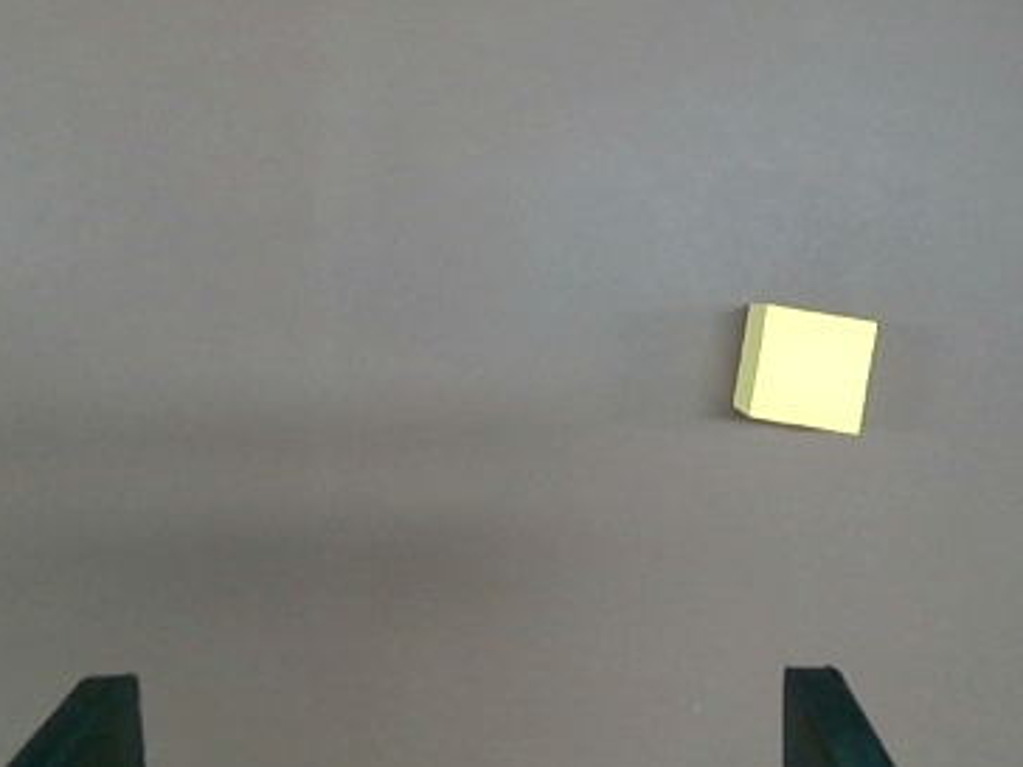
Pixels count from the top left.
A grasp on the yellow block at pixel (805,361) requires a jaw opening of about 6.6 cm.
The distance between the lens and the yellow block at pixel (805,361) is 58.7 cm.
